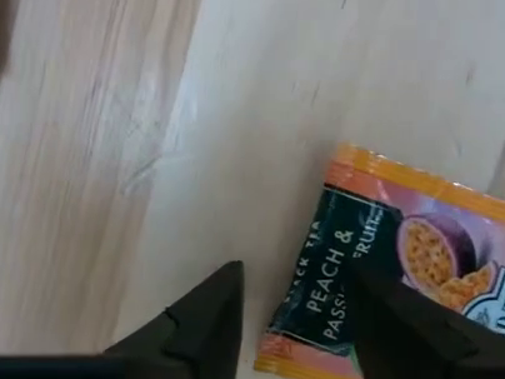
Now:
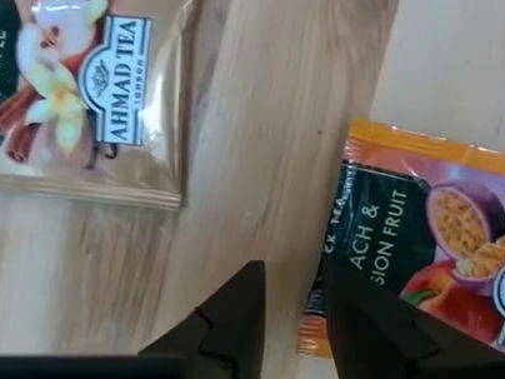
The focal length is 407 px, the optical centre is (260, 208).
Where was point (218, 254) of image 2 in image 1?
[44, 127]
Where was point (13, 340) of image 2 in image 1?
out of view
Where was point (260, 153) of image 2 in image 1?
[91, 12]
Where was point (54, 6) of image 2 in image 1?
out of view
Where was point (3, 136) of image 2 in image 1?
out of view
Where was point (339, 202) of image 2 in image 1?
moved
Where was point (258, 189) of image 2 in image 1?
[89, 53]
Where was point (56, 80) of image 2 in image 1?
out of view
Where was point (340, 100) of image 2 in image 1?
out of view
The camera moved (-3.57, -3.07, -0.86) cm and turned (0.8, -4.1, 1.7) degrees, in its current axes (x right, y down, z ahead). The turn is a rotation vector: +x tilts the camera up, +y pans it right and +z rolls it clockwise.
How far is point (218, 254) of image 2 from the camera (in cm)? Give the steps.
Match in image 1: (44, 127)
Lens distortion: small
With the camera's turn undone = (44, 127) rotated by (-0.8, 4.1, -1.7) degrees = (78, 141)
Shift in x = 78 − 218 = -140 px
Pixels from centre = 78 − 260 = -182 px
Depth = (focal length × move right − pixels from centre × move ahead) / shift = (407 × (-3.57) − (-182) × (-0.86)) / (-140) = (-1452.99 − 156.52) / (-140) = -1609.51 / (-140) = 11.5 cm
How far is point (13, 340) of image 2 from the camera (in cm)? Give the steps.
Match in image 1: out of view, so can't triangulate
Estimated depth ≈ 11.9 cm
